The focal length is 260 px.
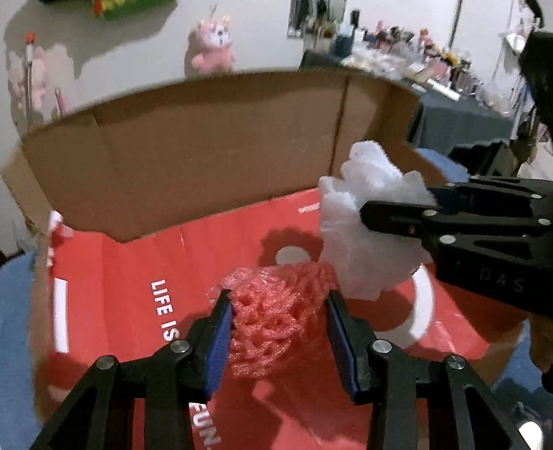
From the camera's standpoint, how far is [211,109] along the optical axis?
177 millimetres

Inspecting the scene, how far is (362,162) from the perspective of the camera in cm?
15.7

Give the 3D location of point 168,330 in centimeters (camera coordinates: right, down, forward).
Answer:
(-8.2, 7.9, 17.1)

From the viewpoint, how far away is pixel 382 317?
192 millimetres

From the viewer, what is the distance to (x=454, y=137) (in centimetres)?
77.5

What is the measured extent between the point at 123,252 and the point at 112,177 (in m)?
0.076

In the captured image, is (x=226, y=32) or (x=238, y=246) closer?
(x=238, y=246)

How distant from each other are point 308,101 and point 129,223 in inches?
7.69

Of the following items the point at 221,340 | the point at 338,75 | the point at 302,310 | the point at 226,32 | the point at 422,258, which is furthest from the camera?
the point at 226,32

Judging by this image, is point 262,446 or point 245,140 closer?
point 262,446

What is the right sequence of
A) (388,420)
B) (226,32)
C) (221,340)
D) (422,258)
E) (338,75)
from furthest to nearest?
(226,32) → (338,75) → (422,258) → (221,340) → (388,420)

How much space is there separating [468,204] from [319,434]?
176mm

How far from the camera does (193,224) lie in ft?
0.797

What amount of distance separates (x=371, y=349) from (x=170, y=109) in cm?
18.7

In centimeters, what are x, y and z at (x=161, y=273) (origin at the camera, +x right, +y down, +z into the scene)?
(-10.0, 4.2, 20.4)

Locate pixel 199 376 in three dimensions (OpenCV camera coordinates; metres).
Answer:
(-0.023, 0.044, 0.063)

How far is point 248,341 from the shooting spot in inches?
3.84

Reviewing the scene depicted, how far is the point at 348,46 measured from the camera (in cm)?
83.2

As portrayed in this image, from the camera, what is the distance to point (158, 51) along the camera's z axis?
2.425 feet

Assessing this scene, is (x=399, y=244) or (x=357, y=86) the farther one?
(x=357, y=86)

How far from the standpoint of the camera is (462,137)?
80.2 centimetres

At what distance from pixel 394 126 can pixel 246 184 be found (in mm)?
177

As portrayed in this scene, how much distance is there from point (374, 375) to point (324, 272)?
0.232 feet
